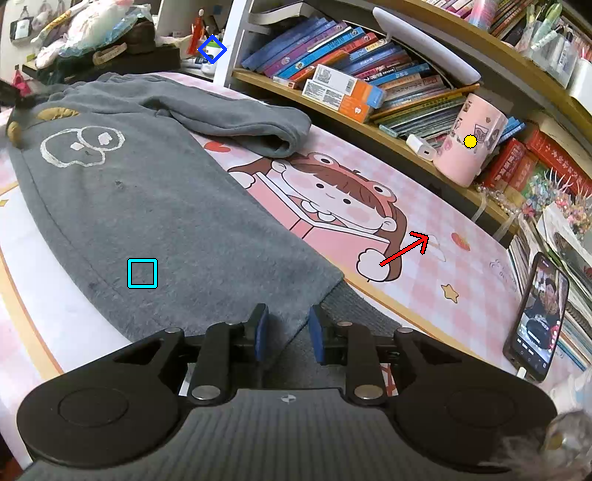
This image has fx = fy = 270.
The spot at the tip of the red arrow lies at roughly 312 millimeters from the camera.
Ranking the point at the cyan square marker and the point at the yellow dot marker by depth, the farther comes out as the point at the yellow dot marker.
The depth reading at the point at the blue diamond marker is 581 millimeters.
